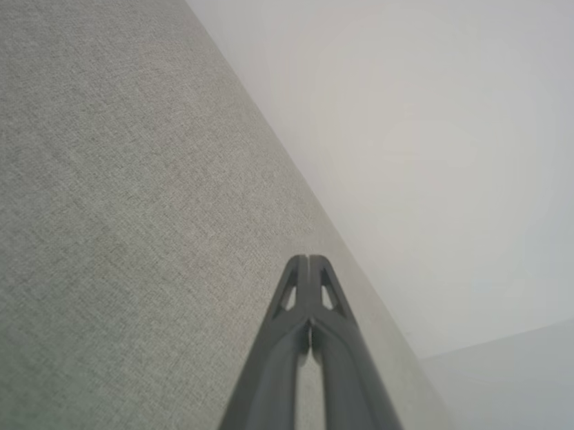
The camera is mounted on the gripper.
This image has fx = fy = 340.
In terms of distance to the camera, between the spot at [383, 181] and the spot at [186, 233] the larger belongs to the spot at [383, 181].
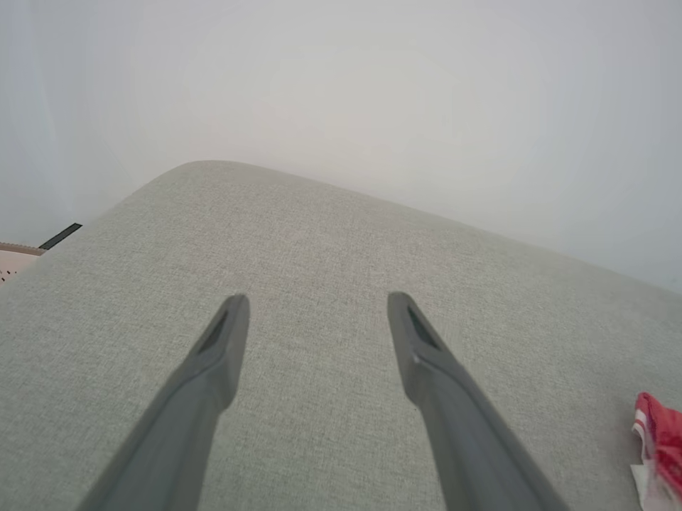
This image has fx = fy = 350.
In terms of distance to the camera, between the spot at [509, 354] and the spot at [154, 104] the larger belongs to the spot at [154, 104].
